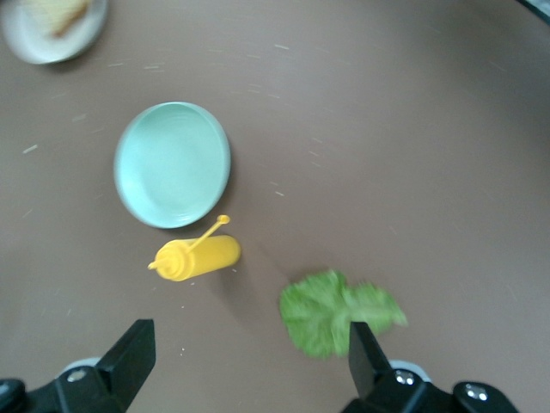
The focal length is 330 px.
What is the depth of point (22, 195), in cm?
63.8
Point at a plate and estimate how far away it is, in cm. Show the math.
Location: (173, 157)
Opposite edges: (172, 102), (172, 227)
Size in the image = 227 - 102 = 125 px
Real size ≈ 19.7 cm
Distance = focal length · real size / size in the image = 330 · 19.7 / 125 = 52.0 cm
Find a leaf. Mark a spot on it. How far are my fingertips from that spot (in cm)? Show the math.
Where the fingertips would meet: pixel (255, 329), depth ≈ 16.4 cm
Leaf: pixel (320, 305), depth ≈ 46.5 cm
Ahead = object depth - fingertip depth = 46.5 - 16.4 = 30.1 cm
Right of the fingertips ≈ 7.1 cm
Down from the fingertips ≈ 7.7 cm
Total distance = √(ahead² + right² + down²) = √(30.1² + 7.1² + 7.7²) = 31.9 cm
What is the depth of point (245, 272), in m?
0.508
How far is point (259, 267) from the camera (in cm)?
50.2
